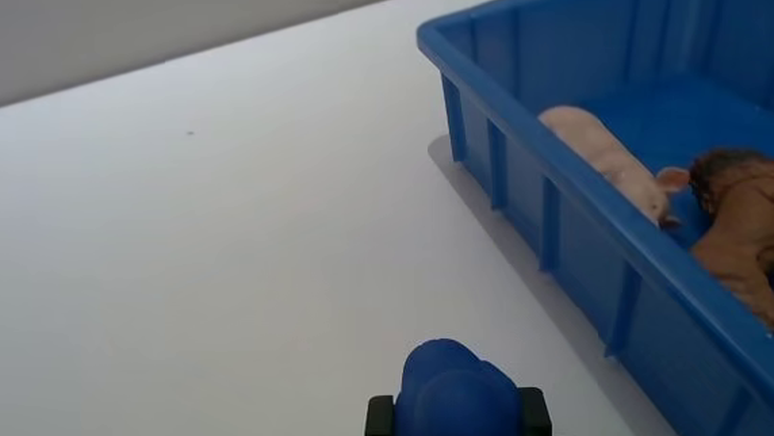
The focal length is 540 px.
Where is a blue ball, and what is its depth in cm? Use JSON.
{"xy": [459, 425], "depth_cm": 13.6}
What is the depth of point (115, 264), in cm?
25.4
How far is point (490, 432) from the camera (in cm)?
14.9
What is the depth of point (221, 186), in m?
0.29
